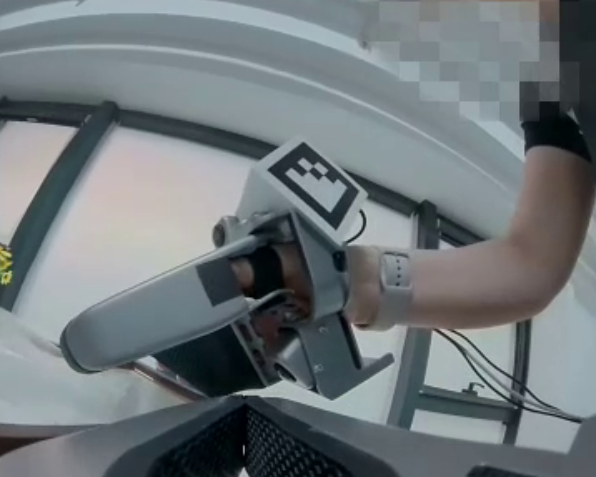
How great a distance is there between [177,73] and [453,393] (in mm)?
1833

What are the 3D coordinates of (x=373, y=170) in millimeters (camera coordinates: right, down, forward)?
(357, -320, 1192)

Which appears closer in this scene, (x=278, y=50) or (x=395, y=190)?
(x=278, y=50)

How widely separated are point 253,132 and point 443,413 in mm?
1551

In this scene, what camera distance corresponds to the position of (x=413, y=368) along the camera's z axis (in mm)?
938

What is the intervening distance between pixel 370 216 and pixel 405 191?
240mm

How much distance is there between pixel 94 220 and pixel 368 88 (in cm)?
130.5

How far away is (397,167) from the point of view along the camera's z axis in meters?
1.139

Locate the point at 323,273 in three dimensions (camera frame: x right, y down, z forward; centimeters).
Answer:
(1.6, 2.1, 15.7)

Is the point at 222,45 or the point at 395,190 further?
the point at 395,190

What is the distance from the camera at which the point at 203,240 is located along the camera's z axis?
0.944 m

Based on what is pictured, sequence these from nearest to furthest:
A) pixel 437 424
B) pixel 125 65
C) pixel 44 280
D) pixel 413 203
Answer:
pixel 44 280, pixel 125 65, pixel 437 424, pixel 413 203

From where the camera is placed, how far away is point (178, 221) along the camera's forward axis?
946 millimetres

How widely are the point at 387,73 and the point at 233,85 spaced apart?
0.623 metres

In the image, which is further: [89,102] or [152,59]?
[89,102]

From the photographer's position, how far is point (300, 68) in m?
1.000

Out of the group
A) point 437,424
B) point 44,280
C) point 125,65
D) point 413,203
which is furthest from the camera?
point 413,203

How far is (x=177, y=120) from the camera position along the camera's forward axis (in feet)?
3.548

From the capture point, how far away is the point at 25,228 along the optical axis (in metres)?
0.666

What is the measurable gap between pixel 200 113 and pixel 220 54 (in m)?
0.277

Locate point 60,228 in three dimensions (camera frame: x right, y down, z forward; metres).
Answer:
(-0.999, -0.077, 0.788)

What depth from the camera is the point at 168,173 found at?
3.340ft

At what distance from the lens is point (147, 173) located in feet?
3.249
